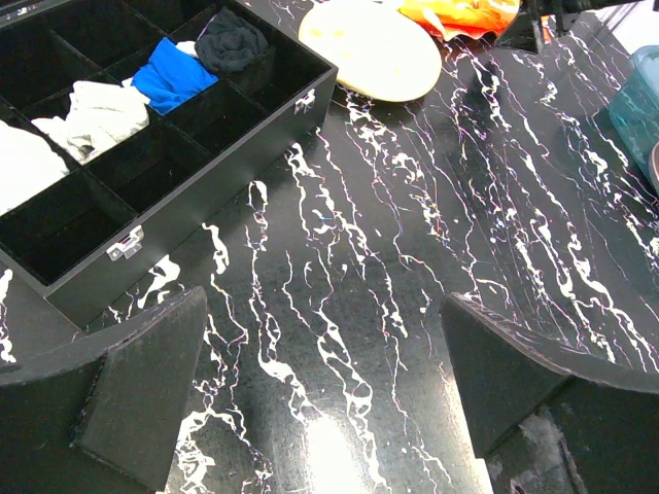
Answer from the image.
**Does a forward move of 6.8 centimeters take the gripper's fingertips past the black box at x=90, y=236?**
no

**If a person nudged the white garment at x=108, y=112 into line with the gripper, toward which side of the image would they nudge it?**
right

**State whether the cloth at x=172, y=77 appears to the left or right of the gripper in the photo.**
left

